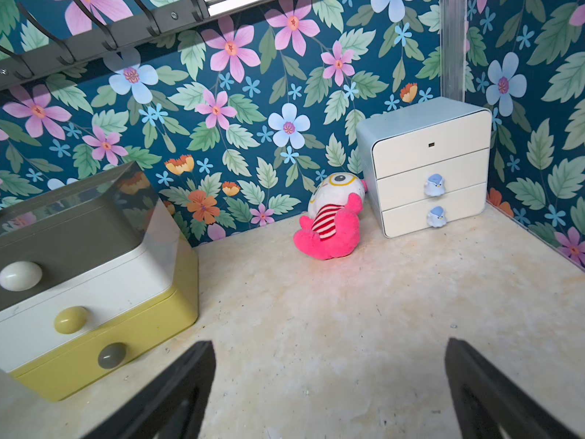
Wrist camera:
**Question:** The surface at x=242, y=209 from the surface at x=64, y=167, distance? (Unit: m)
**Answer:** 0.358

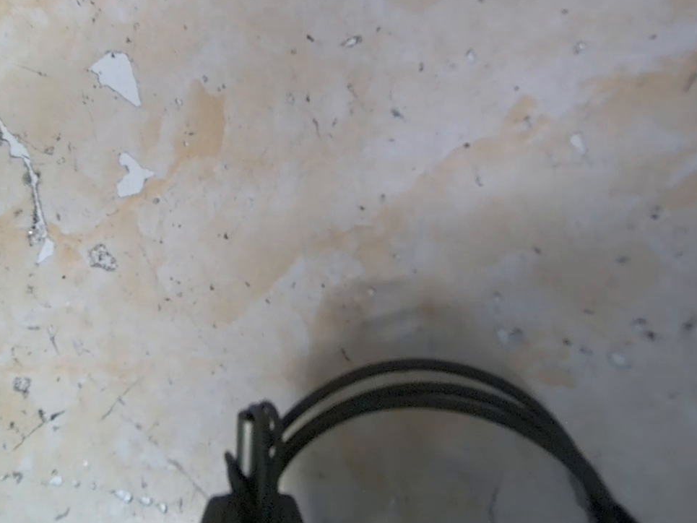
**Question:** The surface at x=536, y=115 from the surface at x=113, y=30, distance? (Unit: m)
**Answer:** 0.114

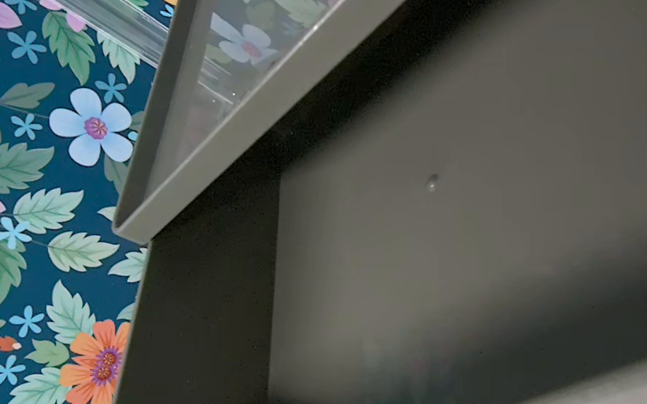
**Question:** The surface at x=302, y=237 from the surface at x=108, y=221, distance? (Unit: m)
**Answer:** 0.579

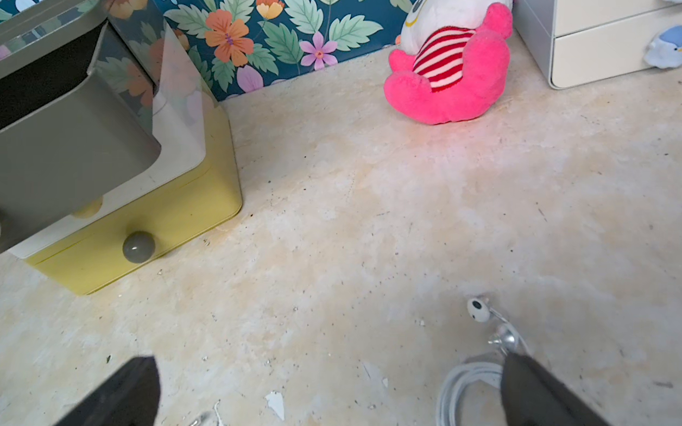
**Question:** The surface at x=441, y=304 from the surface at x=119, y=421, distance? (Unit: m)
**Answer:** 0.225

